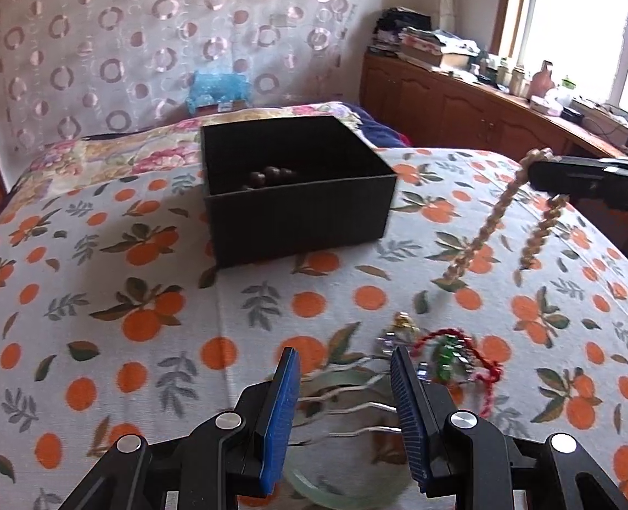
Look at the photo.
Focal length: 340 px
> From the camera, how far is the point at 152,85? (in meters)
1.650 meters
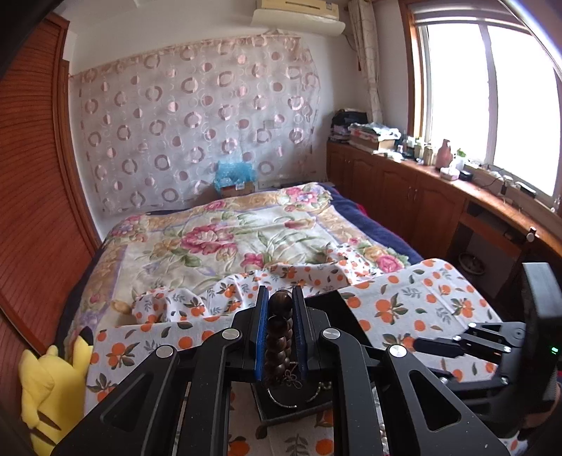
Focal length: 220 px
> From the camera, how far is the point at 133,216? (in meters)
1.141 meters
